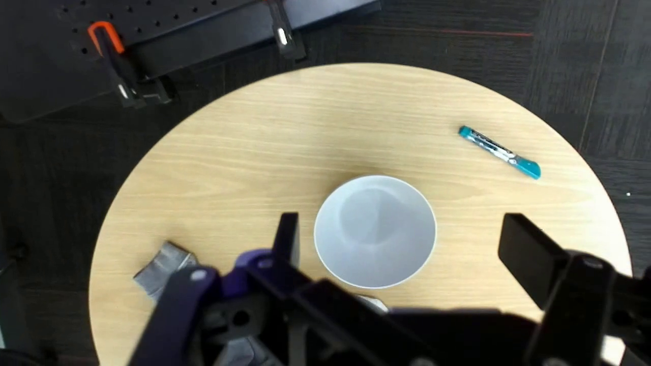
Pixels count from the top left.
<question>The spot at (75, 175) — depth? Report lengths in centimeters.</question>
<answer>Looks like 132.5 cm.</answer>
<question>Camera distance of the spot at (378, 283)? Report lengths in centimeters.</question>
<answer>The spot at (378, 283) sits about 53.2 cm away.</answer>
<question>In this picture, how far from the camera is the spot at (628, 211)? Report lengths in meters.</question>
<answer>1.346 m.</answer>
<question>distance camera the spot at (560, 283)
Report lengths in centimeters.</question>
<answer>The depth is 9.9 cm.</answer>
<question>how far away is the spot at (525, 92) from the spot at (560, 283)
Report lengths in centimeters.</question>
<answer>Around 132.1 cm.</answer>
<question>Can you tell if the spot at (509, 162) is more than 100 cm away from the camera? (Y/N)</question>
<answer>N</answer>
